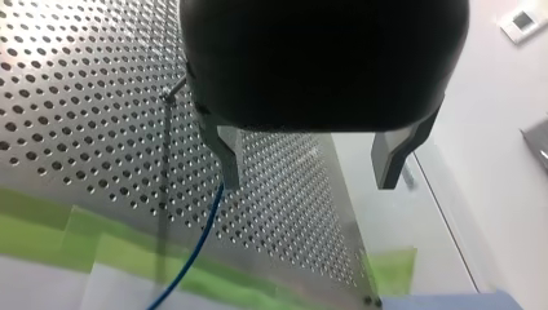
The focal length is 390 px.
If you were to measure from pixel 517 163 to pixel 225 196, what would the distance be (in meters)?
0.977

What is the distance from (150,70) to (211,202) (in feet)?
0.609

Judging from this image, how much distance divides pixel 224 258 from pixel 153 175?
0.114 m

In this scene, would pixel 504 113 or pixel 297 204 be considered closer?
pixel 297 204

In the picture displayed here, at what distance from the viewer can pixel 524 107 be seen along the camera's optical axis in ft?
3.752

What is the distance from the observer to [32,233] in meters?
0.285

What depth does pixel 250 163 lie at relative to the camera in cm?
54.7

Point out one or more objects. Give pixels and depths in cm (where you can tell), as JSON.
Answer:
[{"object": "green tape strip", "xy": [97, 243], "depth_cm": 31.8}, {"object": "thin blue cable", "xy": [198, 249]}, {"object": "silver perforated table", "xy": [63, 97], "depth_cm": 36.8}]

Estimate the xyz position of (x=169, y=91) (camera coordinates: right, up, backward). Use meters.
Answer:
(-0.135, 0.095, -0.490)

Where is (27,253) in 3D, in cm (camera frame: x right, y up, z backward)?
(-17.5, -6.1, -27.5)

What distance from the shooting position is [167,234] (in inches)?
14.79

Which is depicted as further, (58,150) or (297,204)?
(297,204)

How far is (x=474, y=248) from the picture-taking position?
108.9 centimetres

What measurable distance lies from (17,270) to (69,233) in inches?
1.82

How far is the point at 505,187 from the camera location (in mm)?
1107

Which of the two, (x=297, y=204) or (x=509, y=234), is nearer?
(x=297, y=204)

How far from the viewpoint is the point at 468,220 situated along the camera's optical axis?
1.126 m

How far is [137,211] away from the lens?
364mm
